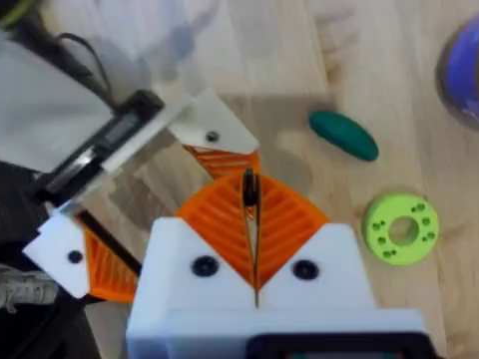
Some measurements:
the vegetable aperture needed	3.5 cm
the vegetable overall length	9.2 cm
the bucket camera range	35.0 cm
